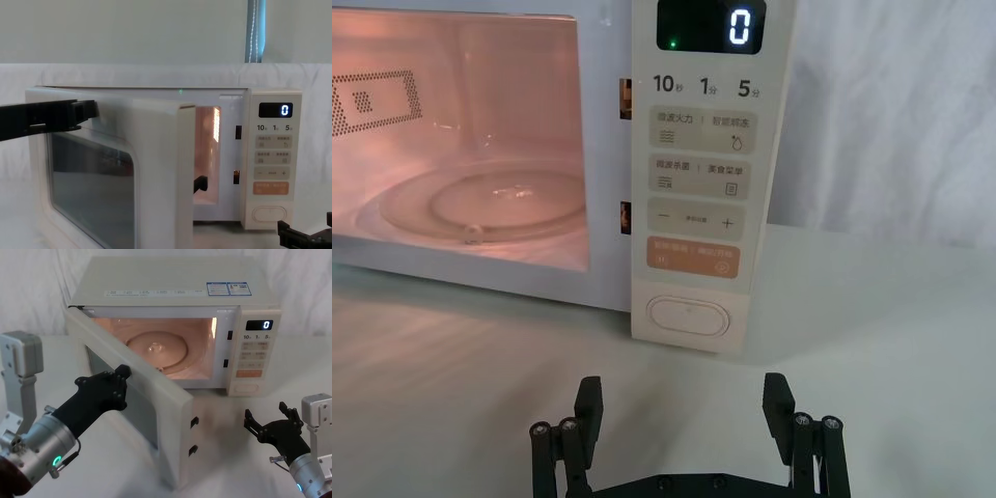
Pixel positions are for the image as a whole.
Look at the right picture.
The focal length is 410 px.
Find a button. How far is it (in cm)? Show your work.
Position in the image: (687, 317)
Endpoints: (648, 309), (730, 322)
Size in pixels = √((730 - 648)² + (322 - 309)²) = 83 px
Actual size ≈ 5.7 cm
Distance = focal length · actual size / size in pixels = 410 · 5.7 / 83 = 28.2 cm
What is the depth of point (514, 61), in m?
0.512
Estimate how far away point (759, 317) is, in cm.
35.3
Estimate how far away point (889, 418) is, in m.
0.264
